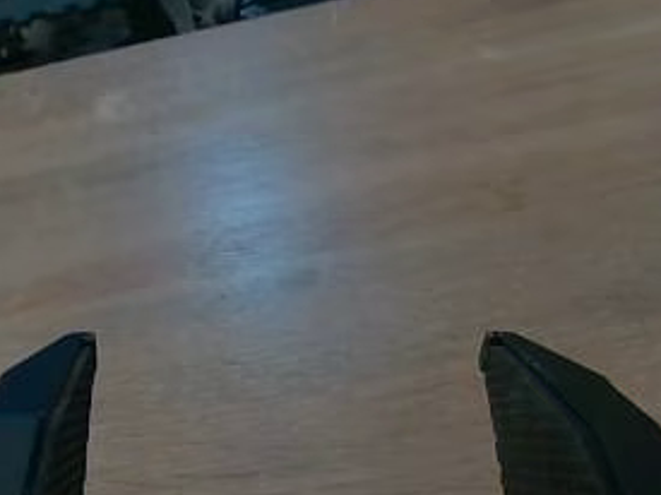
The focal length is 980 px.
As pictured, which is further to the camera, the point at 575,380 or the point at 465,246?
the point at 465,246

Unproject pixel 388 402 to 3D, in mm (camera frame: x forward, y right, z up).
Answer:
(280, 16, -43)

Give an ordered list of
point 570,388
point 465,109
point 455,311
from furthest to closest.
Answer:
point 465,109
point 455,311
point 570,388

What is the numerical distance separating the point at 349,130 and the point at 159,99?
0.115 meters

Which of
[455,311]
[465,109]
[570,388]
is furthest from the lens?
[465,109]

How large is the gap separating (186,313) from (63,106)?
0.213 meters

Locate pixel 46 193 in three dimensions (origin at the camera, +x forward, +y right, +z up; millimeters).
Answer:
(420, -126, 24)

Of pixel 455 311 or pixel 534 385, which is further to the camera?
pixel 455 311

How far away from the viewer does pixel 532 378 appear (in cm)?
9.7

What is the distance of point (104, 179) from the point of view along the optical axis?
0.422m

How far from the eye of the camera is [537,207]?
1.153 ft

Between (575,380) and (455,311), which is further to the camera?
(455,311)

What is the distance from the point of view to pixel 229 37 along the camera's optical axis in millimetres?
535

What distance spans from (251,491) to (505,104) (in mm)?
224

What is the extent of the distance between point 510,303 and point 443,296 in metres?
0.021

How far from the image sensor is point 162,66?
1.702 feet

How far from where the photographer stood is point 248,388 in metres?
0.293

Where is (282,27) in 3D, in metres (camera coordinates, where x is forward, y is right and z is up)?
(0.536, -0.027, 0.122)

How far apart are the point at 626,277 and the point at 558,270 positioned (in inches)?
0.78

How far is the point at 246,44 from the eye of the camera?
0.525 meters

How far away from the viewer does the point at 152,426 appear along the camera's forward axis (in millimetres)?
284

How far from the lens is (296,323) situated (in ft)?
1.040

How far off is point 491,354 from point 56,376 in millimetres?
48
